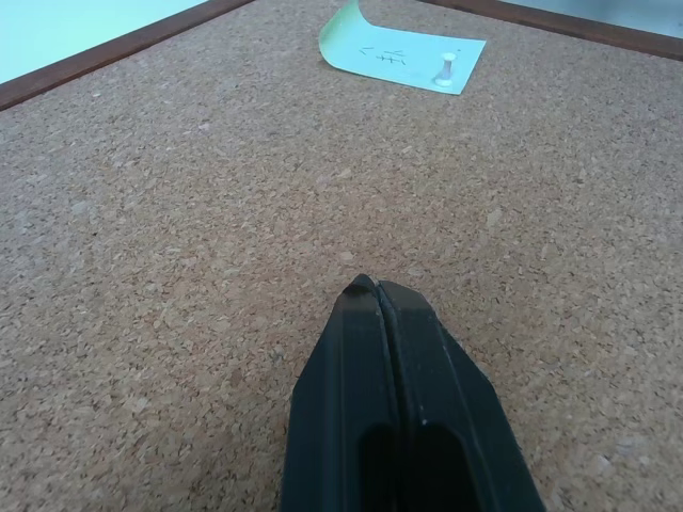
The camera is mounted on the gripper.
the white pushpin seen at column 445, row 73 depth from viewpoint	6.9 in.
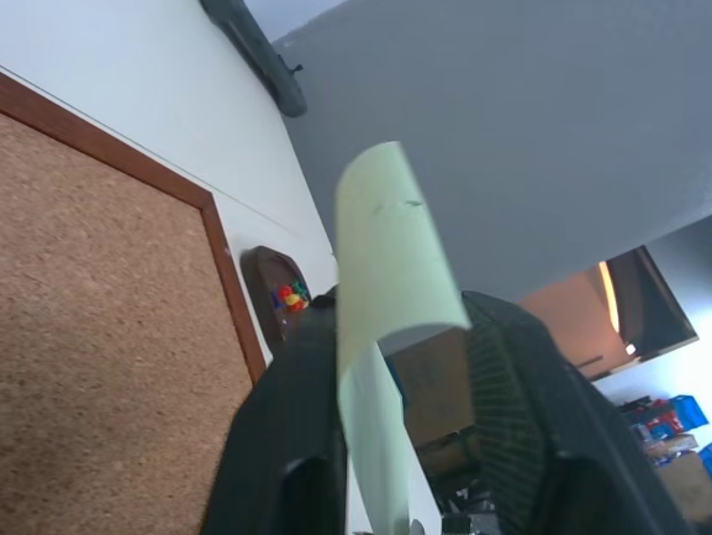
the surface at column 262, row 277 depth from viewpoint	13.0 in.
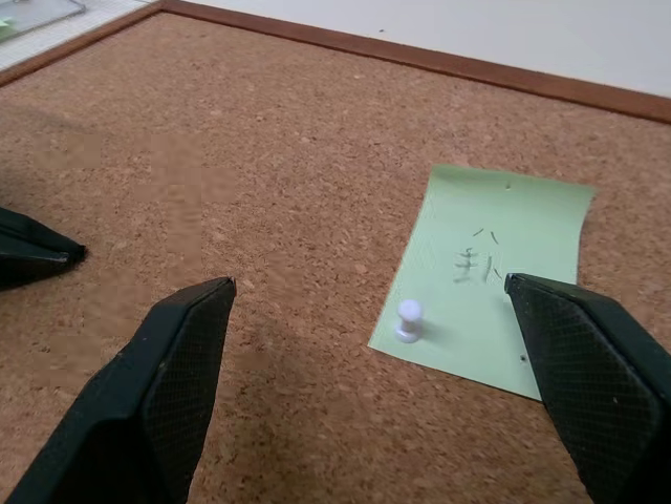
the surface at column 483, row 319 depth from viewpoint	4.5 in.
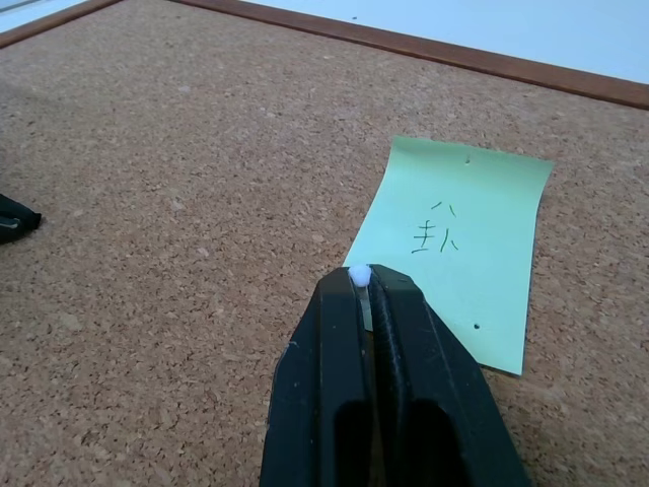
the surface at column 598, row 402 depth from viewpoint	3.5 in.
